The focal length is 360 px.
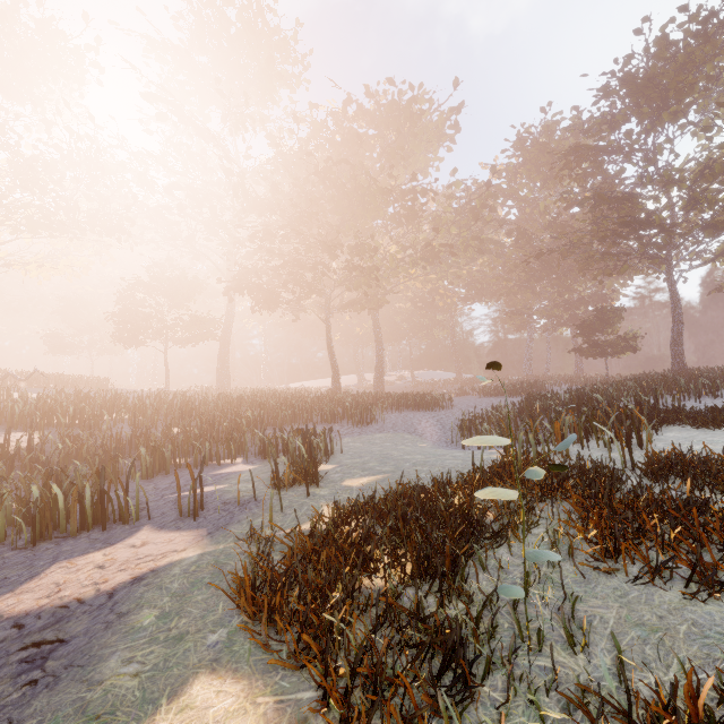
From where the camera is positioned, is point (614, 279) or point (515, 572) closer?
point (515, 572)

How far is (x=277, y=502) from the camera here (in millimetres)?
7559

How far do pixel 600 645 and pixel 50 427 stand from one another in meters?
20.2

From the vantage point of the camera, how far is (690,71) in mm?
26172

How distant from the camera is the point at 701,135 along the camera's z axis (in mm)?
31703

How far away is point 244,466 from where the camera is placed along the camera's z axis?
11969mm

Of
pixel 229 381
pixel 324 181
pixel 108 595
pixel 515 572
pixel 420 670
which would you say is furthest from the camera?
pixel 229 381

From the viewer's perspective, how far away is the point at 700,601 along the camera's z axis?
3.31 m

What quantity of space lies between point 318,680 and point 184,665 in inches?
48.1

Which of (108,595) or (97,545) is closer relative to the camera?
(108,595)

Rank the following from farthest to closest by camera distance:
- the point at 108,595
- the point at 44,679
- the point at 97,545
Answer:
1. the point at 97,545
2. the point at 108,595
3. the point at 44,679

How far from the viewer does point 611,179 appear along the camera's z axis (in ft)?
110

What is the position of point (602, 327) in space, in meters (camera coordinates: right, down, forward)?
(23.89, -3.43, 35.97)

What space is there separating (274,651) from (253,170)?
4122 cm

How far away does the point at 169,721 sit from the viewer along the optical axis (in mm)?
2615

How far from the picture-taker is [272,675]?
9.73ft

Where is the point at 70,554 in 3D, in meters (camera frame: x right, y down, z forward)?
(-4.72, 3.13, 5.87)

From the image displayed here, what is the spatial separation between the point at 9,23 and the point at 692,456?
141 feet

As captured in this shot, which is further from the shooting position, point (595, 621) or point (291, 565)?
point (291, 565)

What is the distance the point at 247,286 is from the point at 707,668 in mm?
32426

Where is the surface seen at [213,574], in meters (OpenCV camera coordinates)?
(-1.94, 2.77, 4.73)

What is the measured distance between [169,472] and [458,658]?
11742 millimetres

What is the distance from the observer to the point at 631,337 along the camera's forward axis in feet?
113
